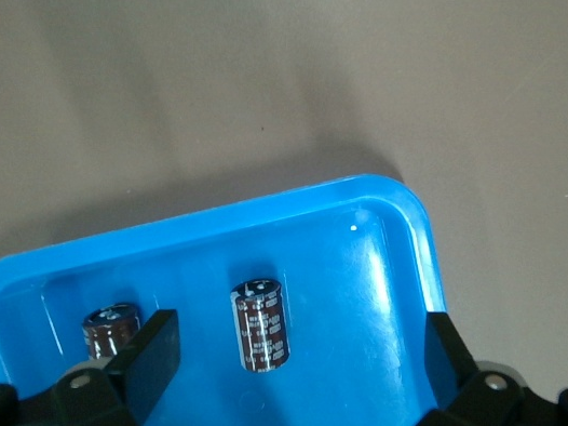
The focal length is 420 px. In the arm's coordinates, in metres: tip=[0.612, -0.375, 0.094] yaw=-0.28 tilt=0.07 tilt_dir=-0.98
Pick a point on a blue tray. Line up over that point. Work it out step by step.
Blue tray: pixel (390, 235)
Going straight down, the gripper lands at: (303, 254)
Gap right in the image ~ 0.053 m
Gap up in the image ~ 0.013 m
Image right, in the arm's axes = (cos(yaw), sin(yaw)) = (cos(-0.28), sin(-0.28)) = (0.961, -0.276)
Image up, in the arm's axes = (-sin(yaw), cos(yaw)) = (0.276, 0.961)
Move = gap right * image right + gap up * image up = 0.053 * (0.961, -0.276) + 0.013 * (0.276, 0.961) = (0.055, -0.002) m
Target = tip + move = (0.612, -0.375) + (0.055, -0.002) = (0.667, -0.377) m
Distance to move = sqrt(0.055**2 + (-0.002)**2) = 0.055 m
Lined up already (within 0.02 m)? 0.055 >= 0.02, so no
